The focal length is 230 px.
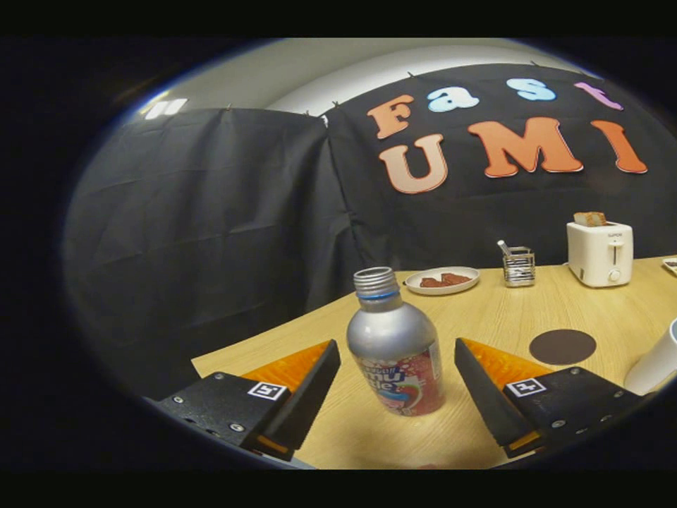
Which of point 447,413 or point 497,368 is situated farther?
point 447,413

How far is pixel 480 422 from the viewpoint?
0.112m

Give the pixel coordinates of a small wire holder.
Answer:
(518, 266)

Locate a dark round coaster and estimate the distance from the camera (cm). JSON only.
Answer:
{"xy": [561, 346], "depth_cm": 15.2}

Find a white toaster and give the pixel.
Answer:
[599, 252]

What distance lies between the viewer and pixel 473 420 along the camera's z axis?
0.387ft

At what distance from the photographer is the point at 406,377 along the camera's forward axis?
13.5 centimetres

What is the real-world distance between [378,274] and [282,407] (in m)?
0.107

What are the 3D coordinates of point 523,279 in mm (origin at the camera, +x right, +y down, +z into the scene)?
(379, 59, 364)

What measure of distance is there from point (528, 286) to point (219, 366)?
0.656 meters

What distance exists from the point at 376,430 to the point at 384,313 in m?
0.134

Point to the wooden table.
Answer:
(566, 310)

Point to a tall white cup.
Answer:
(667, 353)

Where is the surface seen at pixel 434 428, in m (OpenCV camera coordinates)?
(0.069, 0.168, 0.126)

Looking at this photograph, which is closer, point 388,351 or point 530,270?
point 388,351

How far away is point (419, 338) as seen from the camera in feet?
0.437

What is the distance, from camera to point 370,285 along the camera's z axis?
144 mm

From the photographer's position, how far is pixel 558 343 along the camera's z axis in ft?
0.524

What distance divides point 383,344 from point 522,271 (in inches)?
16.71

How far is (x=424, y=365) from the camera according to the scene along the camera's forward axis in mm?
135

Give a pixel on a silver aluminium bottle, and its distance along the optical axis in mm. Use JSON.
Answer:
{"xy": [395, 343], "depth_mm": 132}

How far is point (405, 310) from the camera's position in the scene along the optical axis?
144 millimetres
